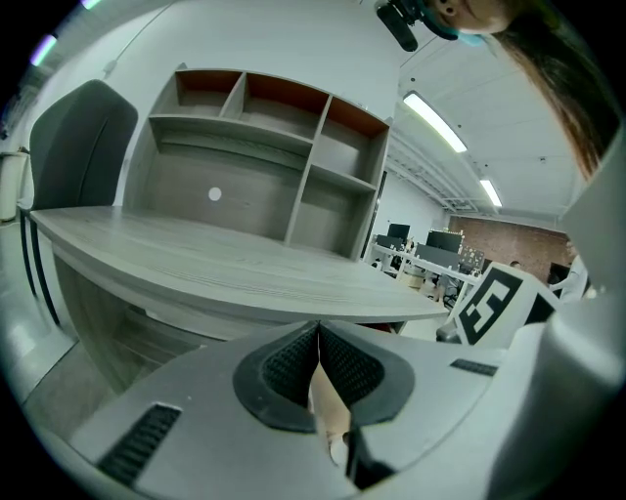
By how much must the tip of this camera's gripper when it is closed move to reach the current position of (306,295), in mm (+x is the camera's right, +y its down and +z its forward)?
(-15, 9, 76)

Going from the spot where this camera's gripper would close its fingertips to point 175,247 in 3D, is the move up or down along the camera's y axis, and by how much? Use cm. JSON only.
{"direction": "up", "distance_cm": 5.4}

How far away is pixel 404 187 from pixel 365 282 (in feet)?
13.356

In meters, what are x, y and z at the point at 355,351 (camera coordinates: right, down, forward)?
(0.022, 0.053, 0.064)

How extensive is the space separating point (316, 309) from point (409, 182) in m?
4.394

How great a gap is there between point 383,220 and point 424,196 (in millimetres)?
1598

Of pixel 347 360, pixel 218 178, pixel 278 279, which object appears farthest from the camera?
pixel 218 178

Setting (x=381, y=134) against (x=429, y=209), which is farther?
(x=429, y=209)

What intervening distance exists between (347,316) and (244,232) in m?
0.473

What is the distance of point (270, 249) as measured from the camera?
373mm

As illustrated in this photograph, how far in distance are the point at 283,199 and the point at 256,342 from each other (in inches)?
20.84

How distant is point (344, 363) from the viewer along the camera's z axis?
70 millimetres

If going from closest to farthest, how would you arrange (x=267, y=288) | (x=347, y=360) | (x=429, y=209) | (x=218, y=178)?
1. (x=347, y=360)
2. (x=267, y=288)
3. (x=218, y=178)
4. (x=429, y=209)

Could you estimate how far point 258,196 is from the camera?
0.514 meters

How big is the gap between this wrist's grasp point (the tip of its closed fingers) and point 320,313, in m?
0.046

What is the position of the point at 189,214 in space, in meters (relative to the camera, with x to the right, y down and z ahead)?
(-0.474, -0.130, 0.464)

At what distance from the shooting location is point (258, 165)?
486mm

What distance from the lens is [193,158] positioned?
419mm

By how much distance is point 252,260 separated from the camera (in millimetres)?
259

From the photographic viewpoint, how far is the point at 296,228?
568 millimetres

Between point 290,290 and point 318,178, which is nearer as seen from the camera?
point 290,290

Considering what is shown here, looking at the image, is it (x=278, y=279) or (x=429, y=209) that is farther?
(x=429, y=209)

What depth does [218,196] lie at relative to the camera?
480 millimetres

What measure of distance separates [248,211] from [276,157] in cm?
22.5

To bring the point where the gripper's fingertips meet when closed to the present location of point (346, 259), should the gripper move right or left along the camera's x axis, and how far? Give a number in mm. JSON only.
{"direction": "right", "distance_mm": 122}

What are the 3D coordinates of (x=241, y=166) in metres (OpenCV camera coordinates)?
(-0.263, -0.303, 0.473)

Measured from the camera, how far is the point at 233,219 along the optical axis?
510 millimetres
